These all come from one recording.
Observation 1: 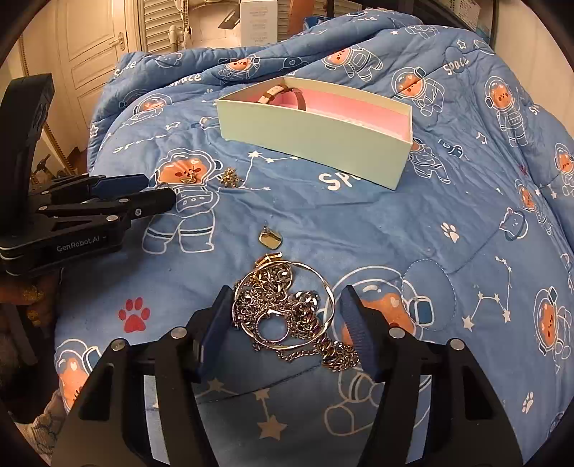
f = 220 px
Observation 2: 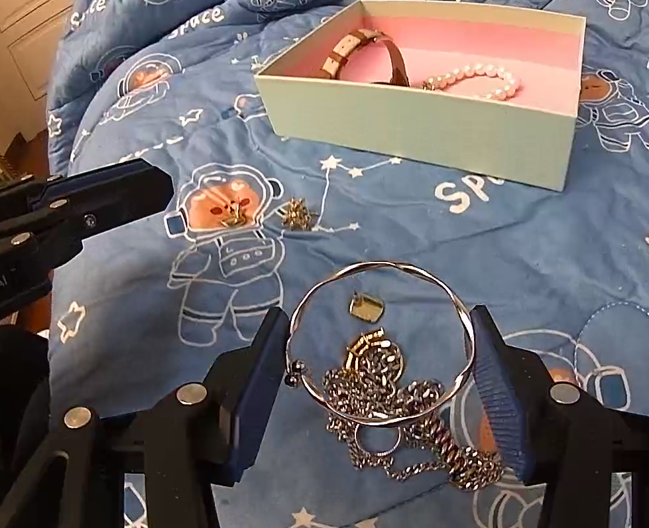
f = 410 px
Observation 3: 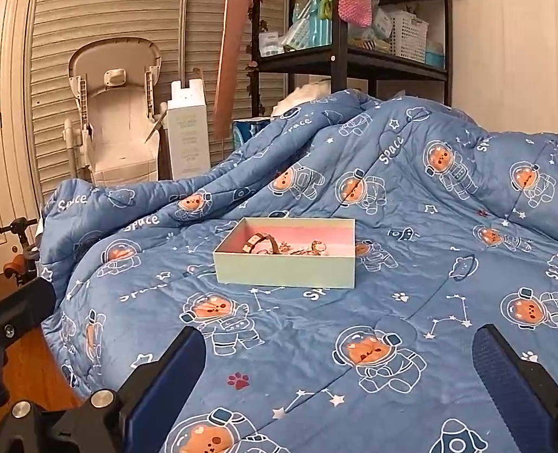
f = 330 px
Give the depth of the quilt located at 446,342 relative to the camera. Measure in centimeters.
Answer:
32.1 cm.
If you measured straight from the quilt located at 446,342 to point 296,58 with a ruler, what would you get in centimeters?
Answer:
104.2 cm.
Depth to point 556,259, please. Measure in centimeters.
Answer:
44.1 cm.
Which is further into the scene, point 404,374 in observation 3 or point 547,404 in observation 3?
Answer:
Point 404,374 in observation 3.
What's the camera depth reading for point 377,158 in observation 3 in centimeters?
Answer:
65.3 cm.
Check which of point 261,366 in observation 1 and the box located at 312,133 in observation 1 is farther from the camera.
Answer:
The box located at 312,133 in observation 1.
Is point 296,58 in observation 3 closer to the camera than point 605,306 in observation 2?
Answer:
No.
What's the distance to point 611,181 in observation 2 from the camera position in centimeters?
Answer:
18.4 cm.
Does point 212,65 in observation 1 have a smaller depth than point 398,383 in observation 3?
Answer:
No.
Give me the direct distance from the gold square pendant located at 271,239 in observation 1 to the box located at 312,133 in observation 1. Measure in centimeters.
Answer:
10.4 cm.
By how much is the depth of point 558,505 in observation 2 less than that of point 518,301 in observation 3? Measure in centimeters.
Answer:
30.5 cm.
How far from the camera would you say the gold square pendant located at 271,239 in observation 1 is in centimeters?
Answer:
14.2 cm.
